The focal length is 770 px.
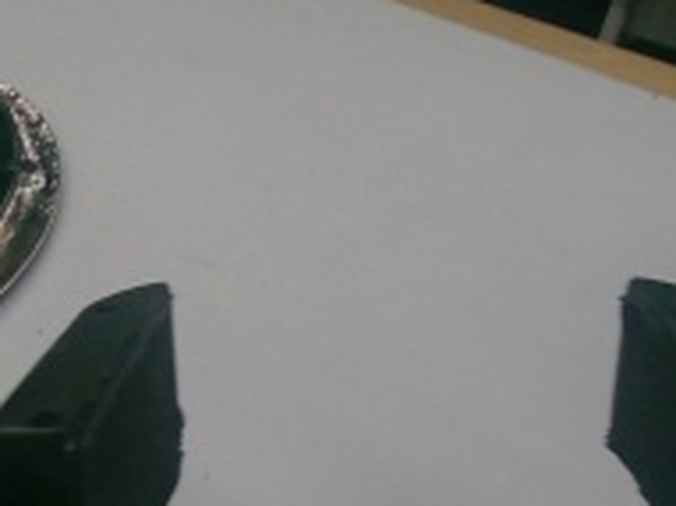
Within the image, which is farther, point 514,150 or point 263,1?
point 263,1

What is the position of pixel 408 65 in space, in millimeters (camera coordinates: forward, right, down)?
(363, 33, -87)

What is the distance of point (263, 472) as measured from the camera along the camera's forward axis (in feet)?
0.599

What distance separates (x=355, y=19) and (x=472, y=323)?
0.714ft

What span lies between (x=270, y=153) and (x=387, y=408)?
0.123m

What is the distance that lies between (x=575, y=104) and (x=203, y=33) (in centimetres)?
17.5

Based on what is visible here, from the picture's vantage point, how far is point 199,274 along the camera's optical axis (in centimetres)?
23.5

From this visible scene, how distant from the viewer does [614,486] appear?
194mm

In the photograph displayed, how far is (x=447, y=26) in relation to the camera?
0.406 meters

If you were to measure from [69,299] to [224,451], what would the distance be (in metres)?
0.069

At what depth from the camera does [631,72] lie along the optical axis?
39.6 cm

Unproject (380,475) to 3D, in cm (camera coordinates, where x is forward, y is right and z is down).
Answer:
(18.7, 1.0, 5.5)

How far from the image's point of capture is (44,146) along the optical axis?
0.261m

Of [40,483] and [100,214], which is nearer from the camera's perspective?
[40,483]

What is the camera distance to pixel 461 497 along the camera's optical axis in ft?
0.607

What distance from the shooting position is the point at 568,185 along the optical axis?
303mm

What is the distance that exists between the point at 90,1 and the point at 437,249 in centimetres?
22.2

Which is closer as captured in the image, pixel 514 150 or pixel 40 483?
pixel 40 483

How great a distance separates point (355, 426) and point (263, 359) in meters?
0.032

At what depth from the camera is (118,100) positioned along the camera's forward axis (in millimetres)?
305

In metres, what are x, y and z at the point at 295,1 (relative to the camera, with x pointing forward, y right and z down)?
(0.402, -0.022, -0.129)

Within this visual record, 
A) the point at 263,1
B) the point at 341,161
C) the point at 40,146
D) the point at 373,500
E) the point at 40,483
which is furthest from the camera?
the point at 263,1

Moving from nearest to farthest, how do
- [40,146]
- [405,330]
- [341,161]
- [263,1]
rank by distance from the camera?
[405,330], [40,146], [341,161], [263,1]
